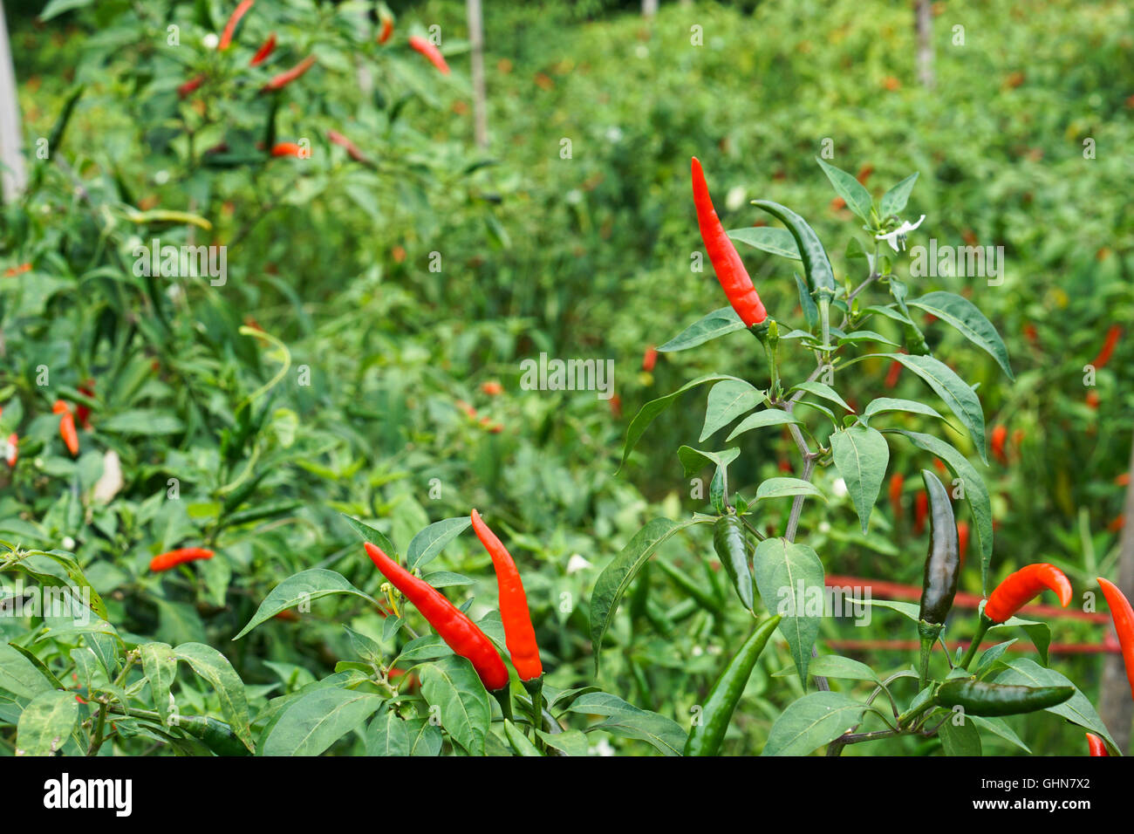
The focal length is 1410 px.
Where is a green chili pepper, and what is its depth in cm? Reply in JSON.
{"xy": [727, 693], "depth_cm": 47.3}
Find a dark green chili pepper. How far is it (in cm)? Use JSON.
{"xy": [938, 570], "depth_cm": 50.2}
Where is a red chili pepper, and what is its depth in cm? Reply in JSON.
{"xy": [726, 255], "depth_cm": 53.6}
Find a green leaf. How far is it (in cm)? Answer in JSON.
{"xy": [625, 577], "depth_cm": 50.3}
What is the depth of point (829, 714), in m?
0.478
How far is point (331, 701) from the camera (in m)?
0.477
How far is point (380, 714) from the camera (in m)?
0.485
